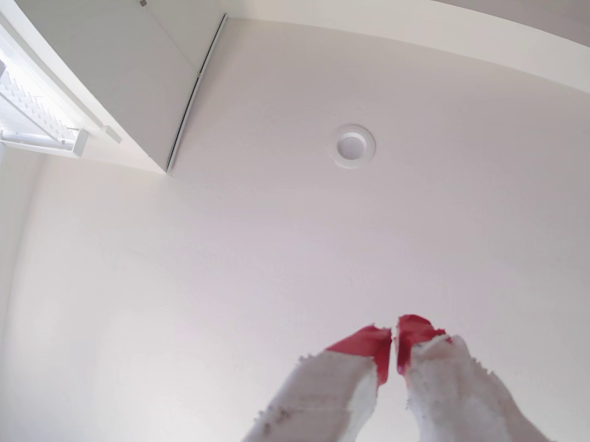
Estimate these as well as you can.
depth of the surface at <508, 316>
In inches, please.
29.5 inches
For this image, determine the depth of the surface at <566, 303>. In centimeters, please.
73.8 centimeters
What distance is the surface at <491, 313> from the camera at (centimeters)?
75.5 centimeters
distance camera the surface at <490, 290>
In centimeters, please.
76.3 centimeters
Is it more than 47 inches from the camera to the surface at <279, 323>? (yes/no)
no
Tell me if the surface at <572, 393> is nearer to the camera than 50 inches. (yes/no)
yes
